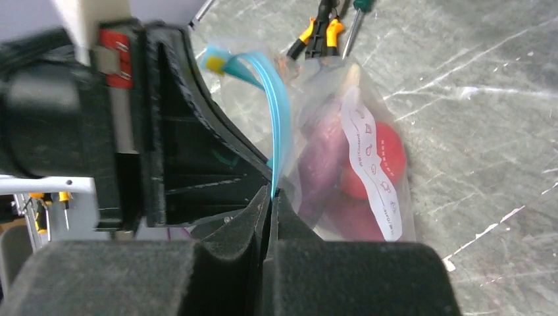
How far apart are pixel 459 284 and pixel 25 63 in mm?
359

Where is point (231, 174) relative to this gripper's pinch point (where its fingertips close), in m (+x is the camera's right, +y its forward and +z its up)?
(-0.024, 0.014, 0.008)

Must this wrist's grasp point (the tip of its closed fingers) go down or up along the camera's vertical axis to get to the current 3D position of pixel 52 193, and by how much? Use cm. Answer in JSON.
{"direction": "down", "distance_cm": 6.6}

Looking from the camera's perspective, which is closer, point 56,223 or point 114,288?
point 114,288

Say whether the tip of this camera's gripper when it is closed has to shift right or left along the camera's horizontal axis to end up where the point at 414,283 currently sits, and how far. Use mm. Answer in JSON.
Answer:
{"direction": "right", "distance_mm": 20}

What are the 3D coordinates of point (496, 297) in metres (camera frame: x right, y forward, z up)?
(0.196, 0.260, -0.130)

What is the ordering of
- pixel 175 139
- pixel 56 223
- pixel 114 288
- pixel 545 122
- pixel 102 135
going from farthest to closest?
pixel 56 223 > pixel 545 122 > pixel 175 139 > pixel 102 135 > pixel 114 288

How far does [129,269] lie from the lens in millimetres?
31

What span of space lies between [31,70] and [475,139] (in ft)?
1.116

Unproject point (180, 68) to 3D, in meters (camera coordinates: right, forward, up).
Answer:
(-0.044, 0.121, 0.037)

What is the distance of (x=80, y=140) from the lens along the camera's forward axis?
121 mm

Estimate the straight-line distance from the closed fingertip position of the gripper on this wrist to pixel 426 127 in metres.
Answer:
0.229

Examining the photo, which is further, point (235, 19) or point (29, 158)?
point (235, 19)

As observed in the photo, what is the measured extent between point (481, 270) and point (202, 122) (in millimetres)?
290

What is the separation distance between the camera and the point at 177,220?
0.514ft

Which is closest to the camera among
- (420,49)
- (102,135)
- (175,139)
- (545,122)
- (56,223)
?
(102,135)

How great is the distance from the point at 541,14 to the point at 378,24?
15.2cm

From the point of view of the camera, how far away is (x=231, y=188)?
0.167 meters

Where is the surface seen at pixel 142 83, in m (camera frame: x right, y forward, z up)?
(-0.056, 0.112, 0.029)

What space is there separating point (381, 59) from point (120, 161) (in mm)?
307

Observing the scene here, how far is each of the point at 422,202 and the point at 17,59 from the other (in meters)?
0.326

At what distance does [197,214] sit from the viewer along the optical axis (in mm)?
163

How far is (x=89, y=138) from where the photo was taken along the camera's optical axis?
0.113 metres

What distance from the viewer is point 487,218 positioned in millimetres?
270

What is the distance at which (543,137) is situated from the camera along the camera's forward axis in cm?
25.8

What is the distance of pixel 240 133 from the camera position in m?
0.171

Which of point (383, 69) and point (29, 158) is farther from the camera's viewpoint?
point (383, 69)
